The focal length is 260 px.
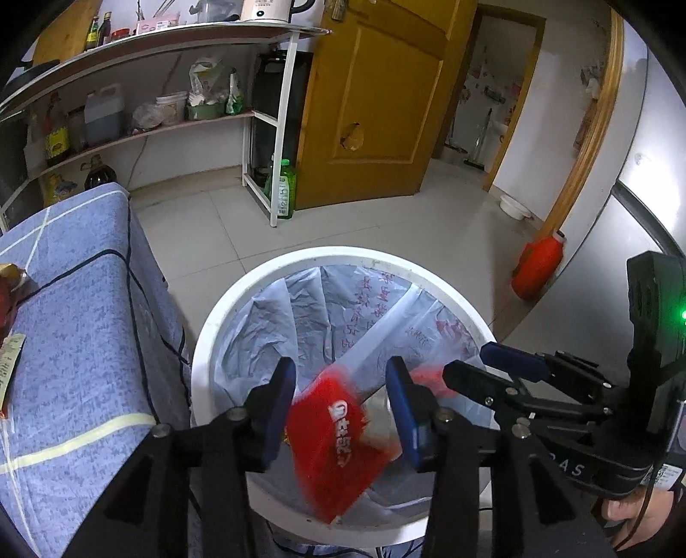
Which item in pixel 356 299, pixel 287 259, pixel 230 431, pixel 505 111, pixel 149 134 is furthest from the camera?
pixel 505 111

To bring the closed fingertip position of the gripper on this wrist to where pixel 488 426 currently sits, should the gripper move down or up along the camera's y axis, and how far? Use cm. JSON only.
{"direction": "down", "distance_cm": 6.9}

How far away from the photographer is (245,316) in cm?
19.7

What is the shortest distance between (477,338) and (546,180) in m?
2.234

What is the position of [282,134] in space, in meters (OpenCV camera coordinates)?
(-0.175, -0.492, 0.691)

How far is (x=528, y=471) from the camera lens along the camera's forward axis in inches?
1.74

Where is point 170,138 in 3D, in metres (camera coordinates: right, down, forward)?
(-0.711, -0.659, 0.797)

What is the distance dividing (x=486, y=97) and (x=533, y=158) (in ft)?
4.817

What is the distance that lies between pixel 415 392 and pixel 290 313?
0.569ft

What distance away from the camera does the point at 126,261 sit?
0.601 ft

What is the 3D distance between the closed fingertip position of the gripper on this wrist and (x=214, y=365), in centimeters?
8.5

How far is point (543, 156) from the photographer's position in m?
1.424

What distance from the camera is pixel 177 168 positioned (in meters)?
0.919

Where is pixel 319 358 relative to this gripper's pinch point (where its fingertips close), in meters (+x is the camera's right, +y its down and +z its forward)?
(-0.024, 0.041, 0.176)

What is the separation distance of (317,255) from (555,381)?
22.3 centimetres

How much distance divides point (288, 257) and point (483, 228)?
4.900 ft

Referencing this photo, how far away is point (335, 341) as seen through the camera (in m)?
0.294

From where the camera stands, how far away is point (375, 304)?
0.265 meters

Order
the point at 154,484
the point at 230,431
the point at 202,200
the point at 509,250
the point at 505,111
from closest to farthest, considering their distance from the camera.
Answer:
the point at 154,484, the point at 230,431, the point at 202,200, the point at 509,250, the point at 505,111

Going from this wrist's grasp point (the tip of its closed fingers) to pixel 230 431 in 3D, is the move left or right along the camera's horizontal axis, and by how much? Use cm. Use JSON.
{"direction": "left", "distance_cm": 3.2}

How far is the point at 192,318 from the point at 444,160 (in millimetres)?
2820

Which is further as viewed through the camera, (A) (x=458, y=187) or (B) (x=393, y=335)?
(A) (x=458, y=187)

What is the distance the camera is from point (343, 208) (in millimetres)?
1138

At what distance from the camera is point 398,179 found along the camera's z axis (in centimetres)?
126.0

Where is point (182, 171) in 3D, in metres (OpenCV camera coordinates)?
(-0.713, -0.557, 0.944)

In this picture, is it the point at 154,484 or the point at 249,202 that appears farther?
the point at 249,202

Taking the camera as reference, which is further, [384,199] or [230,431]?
[384,199]
